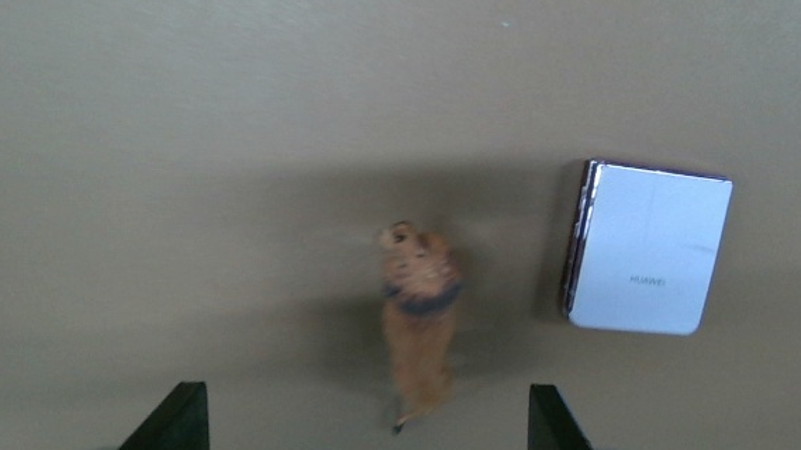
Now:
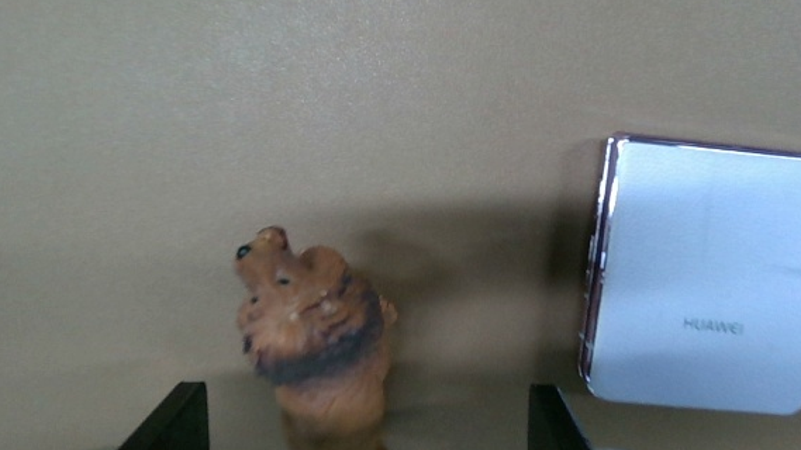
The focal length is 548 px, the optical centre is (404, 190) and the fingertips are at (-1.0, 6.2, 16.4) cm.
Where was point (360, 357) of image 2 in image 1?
[455, 298]
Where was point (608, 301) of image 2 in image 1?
[585, 266]
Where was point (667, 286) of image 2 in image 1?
[622, 256]
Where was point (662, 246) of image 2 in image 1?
[621, 232]
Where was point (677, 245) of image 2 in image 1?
[630, 231]
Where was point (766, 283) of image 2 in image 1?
[680, 254]
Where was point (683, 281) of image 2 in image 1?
[631, 253]
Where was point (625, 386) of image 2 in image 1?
[592, 318]
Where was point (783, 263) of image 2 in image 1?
[691, 242]
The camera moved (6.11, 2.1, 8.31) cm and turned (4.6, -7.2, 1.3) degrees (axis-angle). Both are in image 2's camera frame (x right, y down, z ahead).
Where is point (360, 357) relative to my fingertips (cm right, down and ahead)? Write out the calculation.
In image 1: (455, 298)
Lens distortion: small
With the camera's turn undone = (455, 298) rotated by (-4.6, 7.2, -1.3) degrees = (530, 345)
Parallax in x = 530 − 360 = 170 px
Pixels from centre = 530 − 404 = 126 px
Depth = (focal length × move right − pixels from centre × move ahead) / parallax = (548 × 6.11 − 126 × 8.31) / 170 = (3348.28 − 1047.06) / 170 = 2301.22 / 170 = 13.5 cm
Right of the camera = (x − centre x) × depth / focal length = (360 − 404) × 13.5 / 548 = -1.1 cm
Down from the camera = (y − centre y) × depth / focal length = (357 − 190) × 13.5 / 548 = 4.1 cm
From the fingertips = (right, down, depth) − fingertips = (-1.1, 4.1, 13.5) − (-1.0, 6.2, 16.4) = (-0.1, -2.1, -2.9) cm
If I closed now, would that point be between the fingertips? no
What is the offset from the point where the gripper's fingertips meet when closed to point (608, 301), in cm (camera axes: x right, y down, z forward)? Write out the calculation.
In image 1: (585, 266)
Lens distortion: small
With the camera's turn undone = (585, 266) rotated by (-4.6, 7.2, -1.3) degrees = (671, 311)
Parallax in x = 671 − 608 = 63 px
Pixels from centre = 671 − 404 = 267 px
Depth = (focal length × move right − pixels from centre × move ahead) / parallax = (548 × 6.11 − 267 × 8.31) / 63 = (3348.28 − 2218.77) / 63 = 1129.51 / 63 = 17.9 cm
Right of the camera = (x − centre x) × depth / focal length = (608 − 404) × 17.9 / 548 = 6.7 cm
Down from the camera = (y − centre y) × depth / focal length = (301 − 190) × 17.9 / 548 = 3.6 cm
From the fingertips = (right, down, depth) − fingertips = (6.7, 3.6, 17.9) − (-1.0, 6.2, 16.4) = (7.7, -2.6, 1.5) cm
If I closed now, would that point be between the fingertips? no
